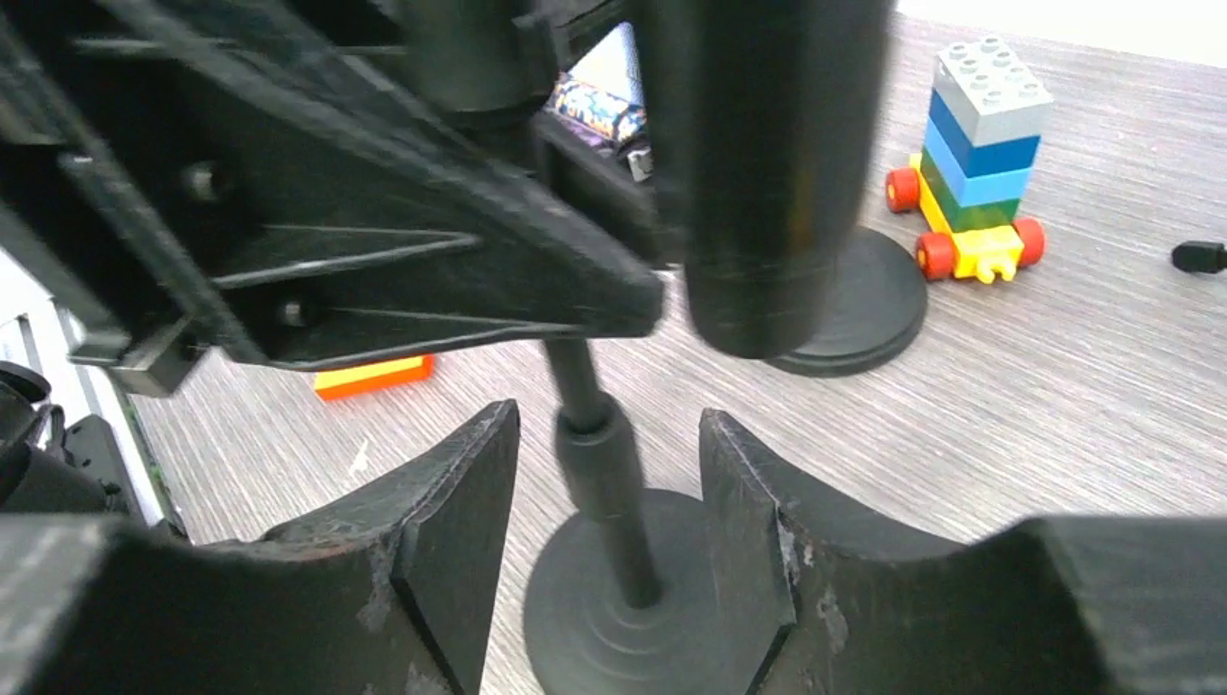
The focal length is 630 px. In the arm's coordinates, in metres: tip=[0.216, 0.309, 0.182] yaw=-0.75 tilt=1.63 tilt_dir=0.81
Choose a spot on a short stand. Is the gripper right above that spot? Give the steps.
Short stand: at (880, 293)
Where the gripper would land: (604, 420)
Offset right in the image ≈ 0.121 m
Offset up in the image ≈ 0.171 m
Image right, in the arm's axes = (cos(yaw), sin(yaw)) = (cos(-0.75), sin(-0.75)) = (0.732, -0.682)
Image up, in the arm's axes = (-sin(yaw), cos(yaw)) = (0.682, 0.732)
Move = offset right × image right + offset up × image up = 0.121 × (0.732, -0.682) + 0.171 × (0.682, 0.732) = (0.205, 0.043) m
New position = tip + move = (0.216, 0.309) + (0.205, 0.043) = (0.421, 0.352) m
Distance to move = √(0.205² + 0.043²) = 0.209 m
Lined up (within 0.02 m)? 0.209 ≥ 0.02, so no
